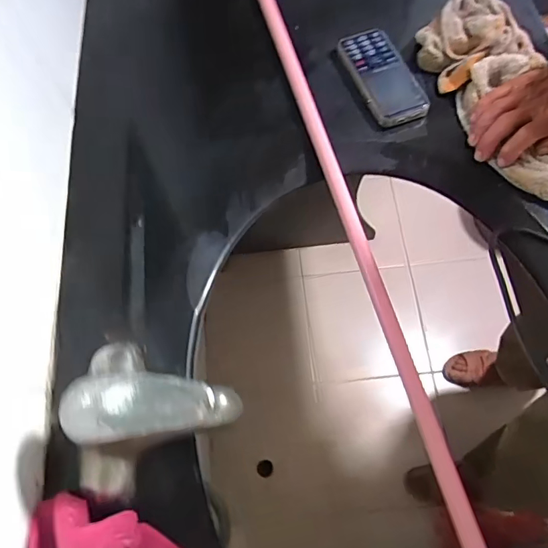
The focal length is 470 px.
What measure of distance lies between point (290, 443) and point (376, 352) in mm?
314

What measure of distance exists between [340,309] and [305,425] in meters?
0.316

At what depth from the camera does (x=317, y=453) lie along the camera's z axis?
1.135 metres

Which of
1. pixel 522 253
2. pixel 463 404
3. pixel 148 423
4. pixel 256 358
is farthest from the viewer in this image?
pixel 256 358

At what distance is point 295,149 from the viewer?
57.9 centimetres

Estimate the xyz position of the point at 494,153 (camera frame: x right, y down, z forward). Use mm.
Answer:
(226, -124, 482)

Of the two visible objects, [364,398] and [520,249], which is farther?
[364,398]

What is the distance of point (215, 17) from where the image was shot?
2.037ft

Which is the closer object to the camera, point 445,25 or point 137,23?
point 445,25

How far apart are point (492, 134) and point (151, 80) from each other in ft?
1.516

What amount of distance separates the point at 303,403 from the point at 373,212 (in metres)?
0.548

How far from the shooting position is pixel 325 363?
3.982 ft

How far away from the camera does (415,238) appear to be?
1311 mm

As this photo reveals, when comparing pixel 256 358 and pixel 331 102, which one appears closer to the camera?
pixel 331 102

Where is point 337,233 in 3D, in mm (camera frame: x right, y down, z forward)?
(182, -116, 1342)

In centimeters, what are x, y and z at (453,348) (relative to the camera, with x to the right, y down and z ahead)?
(50.5, 20.8, 132.1)

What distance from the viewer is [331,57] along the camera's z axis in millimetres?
571

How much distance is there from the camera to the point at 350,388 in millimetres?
1186

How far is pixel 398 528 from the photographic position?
1.053m

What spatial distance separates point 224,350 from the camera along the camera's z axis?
1.199 metres

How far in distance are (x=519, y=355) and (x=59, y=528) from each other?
90.1cm

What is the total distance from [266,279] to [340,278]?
20.6 centimetres

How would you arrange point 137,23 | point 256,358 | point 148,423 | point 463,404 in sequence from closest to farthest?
point 148,423 → point 137,23 → point 463,404 → point 256,358
